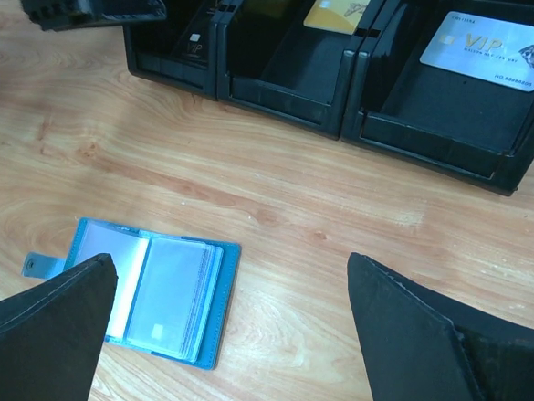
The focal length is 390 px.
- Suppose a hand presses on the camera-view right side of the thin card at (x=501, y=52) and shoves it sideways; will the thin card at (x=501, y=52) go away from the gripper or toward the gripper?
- Toward the gripper.
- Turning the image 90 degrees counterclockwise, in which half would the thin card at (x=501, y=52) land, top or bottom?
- Top.
